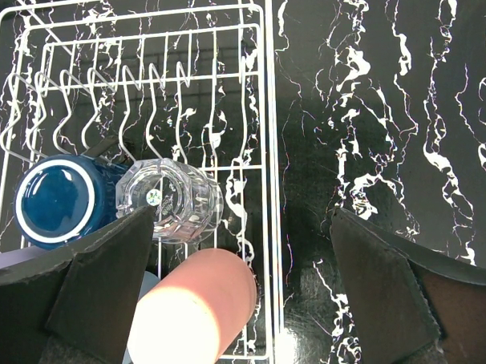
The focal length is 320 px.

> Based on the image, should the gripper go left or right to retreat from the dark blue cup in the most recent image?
Right.
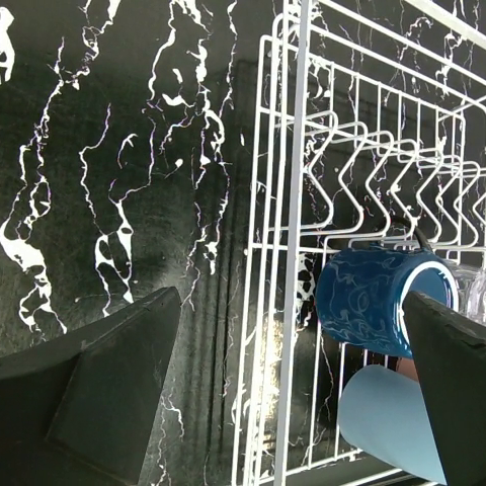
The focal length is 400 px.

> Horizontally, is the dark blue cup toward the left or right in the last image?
Right.
